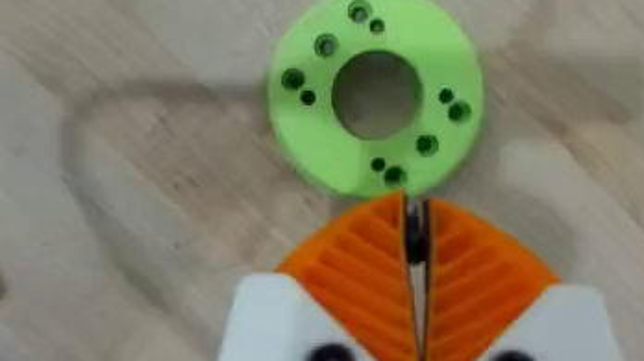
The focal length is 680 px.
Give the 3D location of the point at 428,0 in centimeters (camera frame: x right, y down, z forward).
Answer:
(4.3, -7.3, 27.2)

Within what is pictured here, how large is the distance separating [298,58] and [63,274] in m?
0.14

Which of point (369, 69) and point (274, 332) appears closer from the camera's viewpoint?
point (274, 332)

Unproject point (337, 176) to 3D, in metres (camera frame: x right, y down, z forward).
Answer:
(0.007, -0.002, 0.280)

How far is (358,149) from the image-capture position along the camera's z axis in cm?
27.9

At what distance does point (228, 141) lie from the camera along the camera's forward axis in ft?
0.98

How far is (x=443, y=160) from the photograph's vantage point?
0.28 meters

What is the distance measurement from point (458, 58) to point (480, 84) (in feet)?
0.05

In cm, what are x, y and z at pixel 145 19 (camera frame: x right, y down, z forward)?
(-7.2, -6.7, 29.2)

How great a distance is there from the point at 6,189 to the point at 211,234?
3.39 inches

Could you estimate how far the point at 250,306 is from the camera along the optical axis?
0.15m

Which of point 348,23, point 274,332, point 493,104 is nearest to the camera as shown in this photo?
point 274,332

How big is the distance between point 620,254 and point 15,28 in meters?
0.28

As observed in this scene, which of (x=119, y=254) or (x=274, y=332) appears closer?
(x=274, y=332)

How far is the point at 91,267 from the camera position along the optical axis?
0.31m

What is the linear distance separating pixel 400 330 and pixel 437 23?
158 mm

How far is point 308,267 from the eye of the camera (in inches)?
6.65

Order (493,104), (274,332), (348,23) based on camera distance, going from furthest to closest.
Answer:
1. (493,104)
2. (348,23)
3. (274,332)

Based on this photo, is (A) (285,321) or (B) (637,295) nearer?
(A) (285,321)

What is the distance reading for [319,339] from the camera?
144 millimetres

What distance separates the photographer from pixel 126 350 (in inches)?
12.34

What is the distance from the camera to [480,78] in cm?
27.5

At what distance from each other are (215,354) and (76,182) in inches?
3.79
